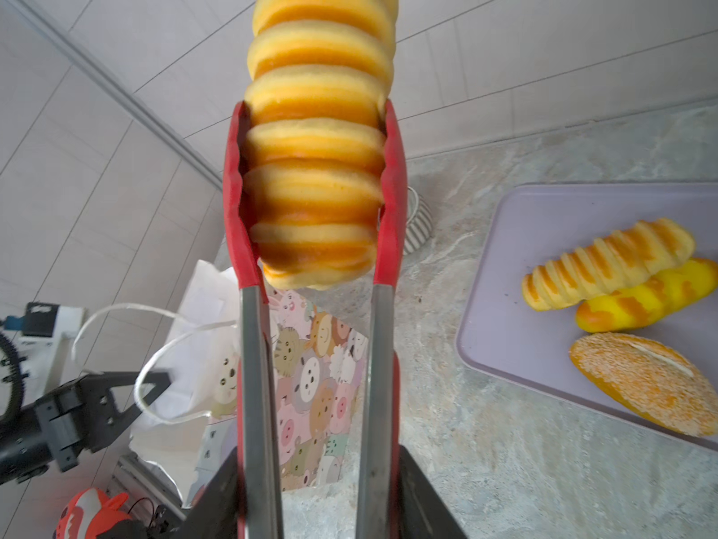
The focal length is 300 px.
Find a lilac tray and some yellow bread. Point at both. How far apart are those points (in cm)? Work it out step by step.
Lilac tray: pixel (514, 341), depth ≈ 39.1 cm
Yellow bread: pixel (634, 367), depth ≈ 28.6 cm
Gap in the image plane ≈ 4.5 cm
Depth gap = 39.1 − 28.6 = 10.5 cm
Total distance = √(gap in the image plane² + depth gap²) = √(4.5² + 10.5²) = 11.4 cm
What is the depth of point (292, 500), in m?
0.475
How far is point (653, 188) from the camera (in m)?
0.367
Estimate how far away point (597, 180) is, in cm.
41.0
